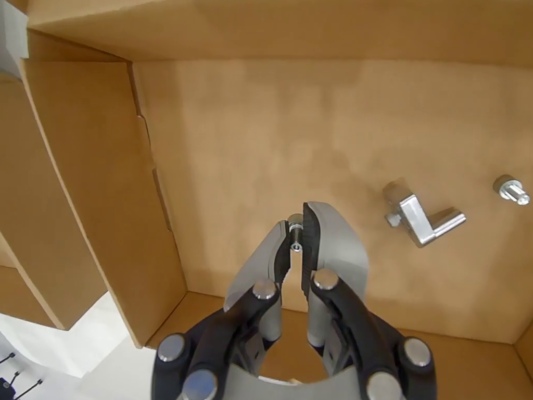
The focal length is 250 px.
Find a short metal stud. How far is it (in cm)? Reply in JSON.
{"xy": [510, 189], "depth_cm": 13.9}
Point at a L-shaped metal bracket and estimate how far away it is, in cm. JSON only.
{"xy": [416, 218], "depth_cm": 14.5}
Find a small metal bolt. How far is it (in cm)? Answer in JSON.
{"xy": [296, 238], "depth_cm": 12.2}
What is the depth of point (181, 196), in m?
0.196
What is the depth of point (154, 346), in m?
0.199
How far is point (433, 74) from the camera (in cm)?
13.1
